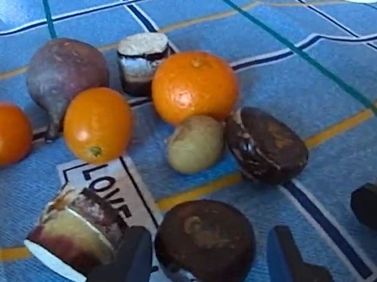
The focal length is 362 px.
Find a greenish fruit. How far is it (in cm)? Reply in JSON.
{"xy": [195, 144], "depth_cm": 16.0}
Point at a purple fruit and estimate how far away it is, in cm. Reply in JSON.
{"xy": [67, 78], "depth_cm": 17.8}
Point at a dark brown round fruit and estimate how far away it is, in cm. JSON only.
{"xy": [204, 255], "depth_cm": 11.6}
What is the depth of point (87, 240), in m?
0.12
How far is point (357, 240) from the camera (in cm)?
14.2
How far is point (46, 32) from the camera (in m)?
0.29
